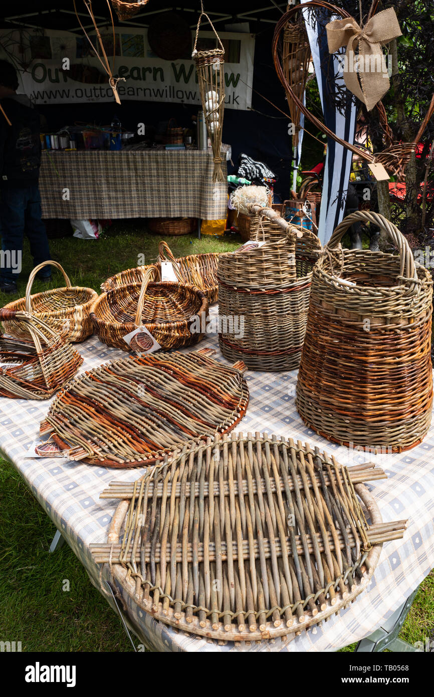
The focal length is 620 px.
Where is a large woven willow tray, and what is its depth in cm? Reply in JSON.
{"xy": [246, 536], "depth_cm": 110.8}
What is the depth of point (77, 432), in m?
1.31
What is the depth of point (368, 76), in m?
1.35
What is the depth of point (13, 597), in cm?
156.6
